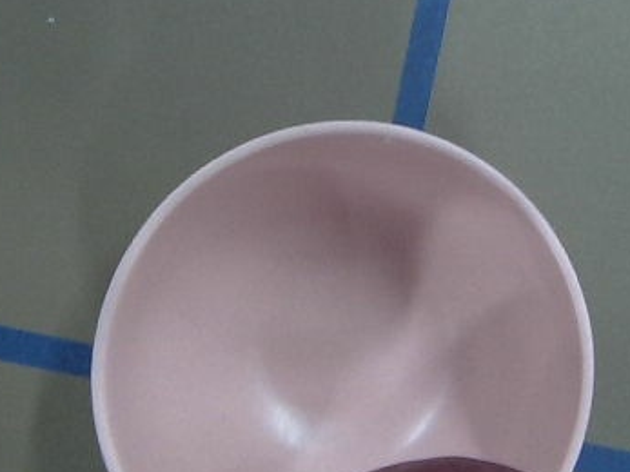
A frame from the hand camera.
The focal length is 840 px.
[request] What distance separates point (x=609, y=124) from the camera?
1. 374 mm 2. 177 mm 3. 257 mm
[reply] 3. 257 mm
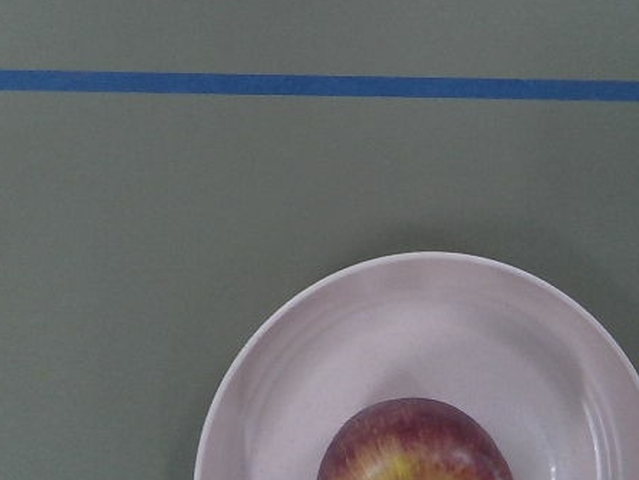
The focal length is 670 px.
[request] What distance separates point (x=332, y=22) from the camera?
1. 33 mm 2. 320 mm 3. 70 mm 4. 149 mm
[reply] 2. 320 mm
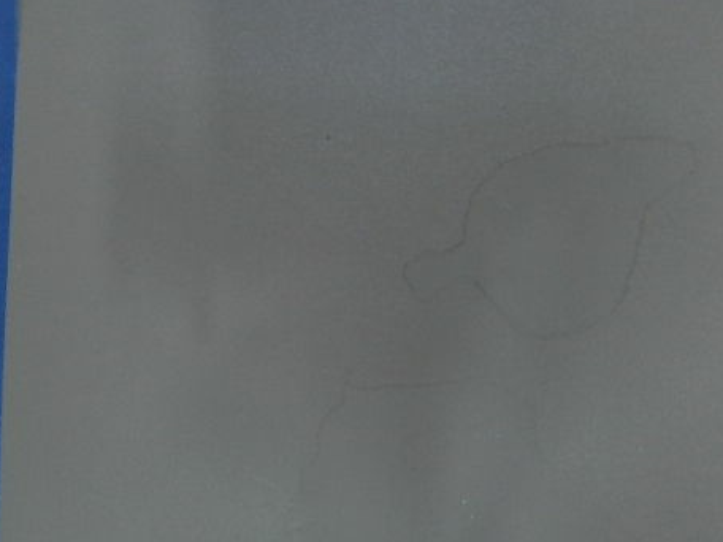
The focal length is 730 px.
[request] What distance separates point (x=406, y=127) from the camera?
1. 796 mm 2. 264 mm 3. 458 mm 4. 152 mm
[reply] 2. 264 mm
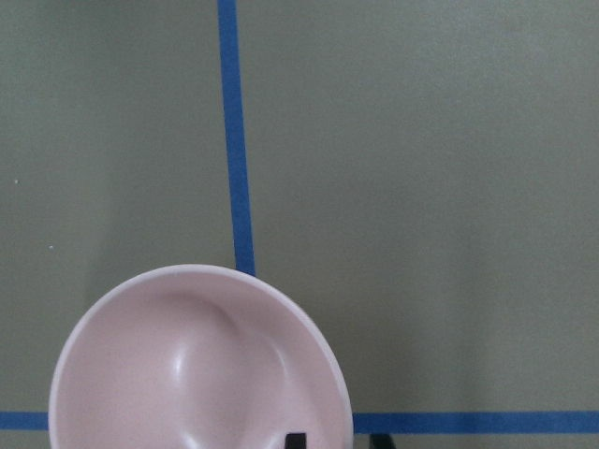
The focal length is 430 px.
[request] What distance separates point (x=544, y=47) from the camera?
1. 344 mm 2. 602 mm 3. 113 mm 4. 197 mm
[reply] 4. 197 mm
